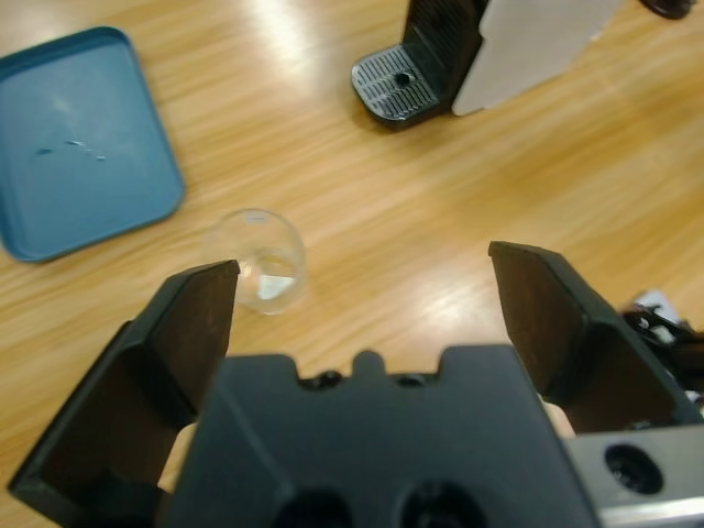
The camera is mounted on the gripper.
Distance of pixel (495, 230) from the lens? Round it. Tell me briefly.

35 centimeters or so.

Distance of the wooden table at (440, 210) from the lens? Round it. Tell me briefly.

35 centimeters or so.

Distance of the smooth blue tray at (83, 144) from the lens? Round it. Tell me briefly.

32 centimeters or so.

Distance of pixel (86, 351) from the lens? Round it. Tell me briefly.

28 centimeters or so.

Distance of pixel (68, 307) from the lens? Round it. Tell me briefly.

29 centimeters or so.

